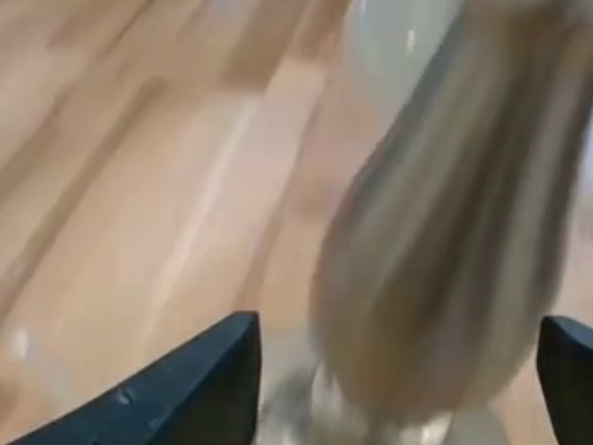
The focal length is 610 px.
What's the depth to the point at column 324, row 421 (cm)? 19.7 cm
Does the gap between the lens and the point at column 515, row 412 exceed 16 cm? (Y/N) Y
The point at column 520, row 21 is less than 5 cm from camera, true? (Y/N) N
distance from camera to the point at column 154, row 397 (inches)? 2.9 in
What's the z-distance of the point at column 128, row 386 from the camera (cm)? 7.7 cm
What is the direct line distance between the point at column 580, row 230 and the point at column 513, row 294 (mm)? 291 mm
